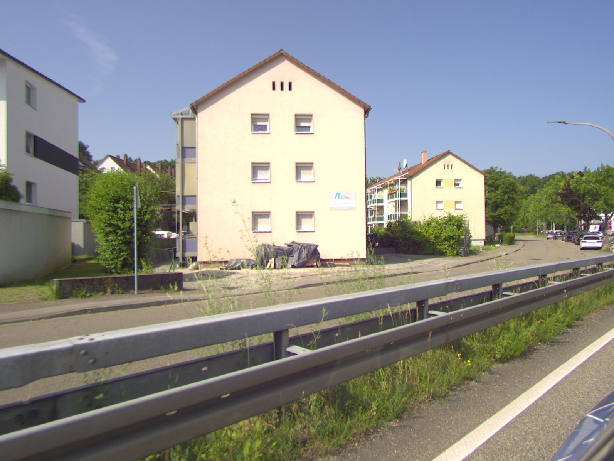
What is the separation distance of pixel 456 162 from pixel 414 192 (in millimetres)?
6351

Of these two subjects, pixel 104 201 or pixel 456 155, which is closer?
pixel 104 201

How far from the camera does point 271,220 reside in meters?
20.9

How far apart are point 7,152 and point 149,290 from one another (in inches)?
597

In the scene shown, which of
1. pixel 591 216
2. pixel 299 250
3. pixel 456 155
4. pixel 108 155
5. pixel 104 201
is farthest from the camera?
pixel 108 155

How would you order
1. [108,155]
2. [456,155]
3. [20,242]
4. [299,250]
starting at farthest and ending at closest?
[108,155] > [456,155] > [299,250] > [20,242]

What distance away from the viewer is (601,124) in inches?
673

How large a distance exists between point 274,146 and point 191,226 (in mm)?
8670

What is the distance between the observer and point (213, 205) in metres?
20.6

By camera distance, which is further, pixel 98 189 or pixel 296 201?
pixel 296 201

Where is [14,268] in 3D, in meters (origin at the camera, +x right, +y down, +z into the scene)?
(-9.06, 1.14, 11.52)

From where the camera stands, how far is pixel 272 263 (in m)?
19.3

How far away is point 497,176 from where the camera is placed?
6911cm

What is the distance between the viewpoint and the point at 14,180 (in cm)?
2021

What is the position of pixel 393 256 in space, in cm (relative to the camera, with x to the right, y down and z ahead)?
(646, 186, 2908)

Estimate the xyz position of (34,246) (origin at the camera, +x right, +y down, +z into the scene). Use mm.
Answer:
(-9419, 522, 12858)

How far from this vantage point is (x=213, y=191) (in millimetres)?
20552

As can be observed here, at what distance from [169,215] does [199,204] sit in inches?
1512

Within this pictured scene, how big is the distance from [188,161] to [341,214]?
925cm

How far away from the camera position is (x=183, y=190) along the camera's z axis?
21671 millimetres

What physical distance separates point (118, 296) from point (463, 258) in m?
22.1

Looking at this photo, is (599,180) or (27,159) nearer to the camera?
(27,159)

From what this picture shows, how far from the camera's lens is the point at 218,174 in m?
20.6
